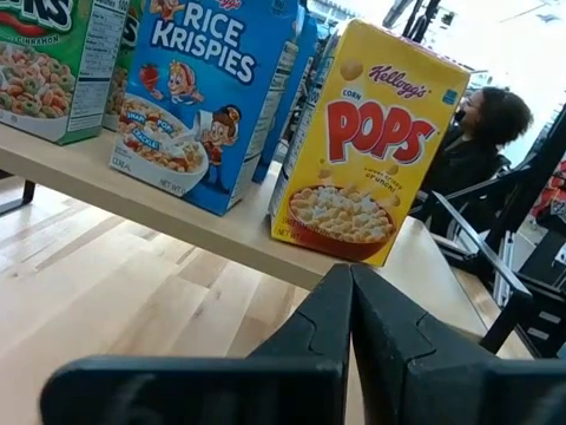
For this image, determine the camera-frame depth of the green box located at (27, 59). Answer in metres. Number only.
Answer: 0.222
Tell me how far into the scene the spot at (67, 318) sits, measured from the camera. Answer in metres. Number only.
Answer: 0.317
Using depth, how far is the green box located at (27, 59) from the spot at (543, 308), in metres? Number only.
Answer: 0.946
